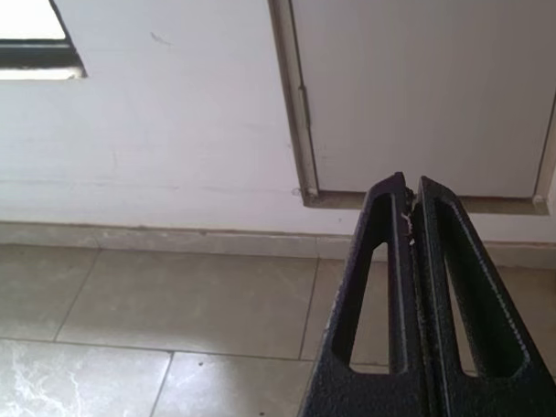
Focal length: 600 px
Q1. Can you tell how far pixel (112, 165) is from the camera, in centimeters? Return JSON.
A1. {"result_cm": 145}

Q2. Need depth of pixel (548, 122) from the camera. Measure in centimeters. Return JSON.
A2. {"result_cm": 115}

Q3. Say how far pixel (271, 182) is from pixel (96, 84). Measure in centimeters. Return JSON.
A3. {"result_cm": 42}

